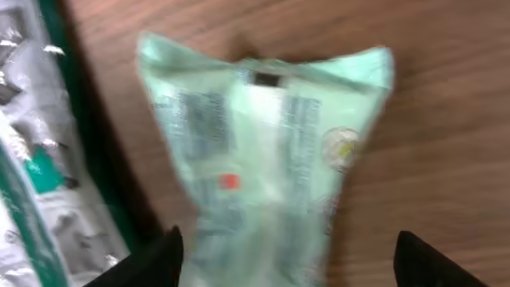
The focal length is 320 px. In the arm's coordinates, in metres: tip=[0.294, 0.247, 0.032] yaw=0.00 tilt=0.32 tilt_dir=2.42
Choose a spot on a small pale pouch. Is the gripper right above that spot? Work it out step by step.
Small pale pouch: at (263, 150)
Going straight down, the gripper lands at: (294, 231)
Gap right in the picture ≈ -0.010 m
Gap up in the picture ≈ 0.026 m
Picture right, in the arm's axes = (cos(yaw), sin(yaw)) = (cos(0.00), sin(0.00)) = (1.000, 0.000)
Picture up, in the arm's axes = (-sin(yaw), cos(yaw)) = (0.000, 1.000)
Move = gap right · picture right + gap up · picture up = -0.010 · (1.000, 0.000) + 0.026 · (0.000, 1.000) = (-0.010, 0.026) m
Goal = tip + move = (0.294, 0.247) + (-0.010, 0.026) = (0.284, 0.273) m
Distance to move = √((-0.010)² + 0.026²) = 0.028 m
Lined up (within 0.02 m)? 0.028 ≥ 0.02, so no
